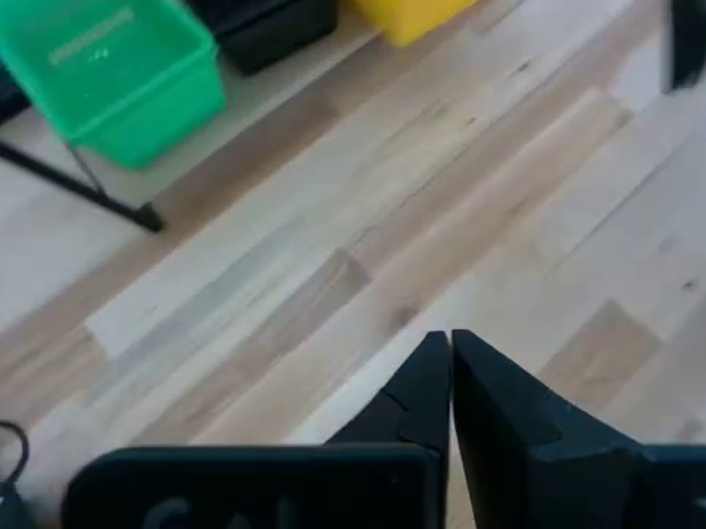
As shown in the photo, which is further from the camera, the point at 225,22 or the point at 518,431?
the point at 225,22

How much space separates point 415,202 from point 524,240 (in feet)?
0.302

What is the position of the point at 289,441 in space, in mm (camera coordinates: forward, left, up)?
(334, 43, -123)

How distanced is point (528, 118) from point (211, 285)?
0.300 meters

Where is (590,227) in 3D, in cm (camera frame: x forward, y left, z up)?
(35.4, -18.5, 2.9)

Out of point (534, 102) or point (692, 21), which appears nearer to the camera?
point (692, 21)

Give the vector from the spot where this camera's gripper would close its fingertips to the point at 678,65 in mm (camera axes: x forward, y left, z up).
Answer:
(59, -101, 96)

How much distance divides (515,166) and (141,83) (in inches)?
12.35

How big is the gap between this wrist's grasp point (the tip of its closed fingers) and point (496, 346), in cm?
24.3

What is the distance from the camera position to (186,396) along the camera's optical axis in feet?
1.175

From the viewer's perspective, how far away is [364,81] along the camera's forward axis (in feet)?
1.449

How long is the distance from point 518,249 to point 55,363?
36.5 centimetres

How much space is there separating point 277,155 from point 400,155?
0.355 ft

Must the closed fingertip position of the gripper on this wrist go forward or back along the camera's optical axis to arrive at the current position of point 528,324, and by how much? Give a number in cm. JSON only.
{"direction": "forward", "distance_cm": 22.7}

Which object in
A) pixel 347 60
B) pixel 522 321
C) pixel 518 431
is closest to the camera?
pixel 518 431

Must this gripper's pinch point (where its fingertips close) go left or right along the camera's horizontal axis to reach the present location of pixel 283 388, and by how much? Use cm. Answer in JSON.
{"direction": "left", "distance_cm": 7.1}

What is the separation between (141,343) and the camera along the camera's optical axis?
0.379 meters

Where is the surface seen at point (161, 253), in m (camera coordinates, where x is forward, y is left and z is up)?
(0.406, 0.155, 0.009)

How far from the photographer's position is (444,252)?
1.203ft

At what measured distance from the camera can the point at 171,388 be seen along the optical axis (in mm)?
362

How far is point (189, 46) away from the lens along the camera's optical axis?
1.191 ft

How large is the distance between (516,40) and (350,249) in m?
0.257

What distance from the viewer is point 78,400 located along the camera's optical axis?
37.0cm

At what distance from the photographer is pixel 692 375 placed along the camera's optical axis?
303mm

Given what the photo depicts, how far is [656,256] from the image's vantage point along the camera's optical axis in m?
0.337

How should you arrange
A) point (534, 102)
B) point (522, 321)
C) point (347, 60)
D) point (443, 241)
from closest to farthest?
1. point (522, 321)
2. point (443, 241)
3. point (534, 102)
4. point (347, 60)

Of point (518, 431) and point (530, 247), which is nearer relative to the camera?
point (518, 431)
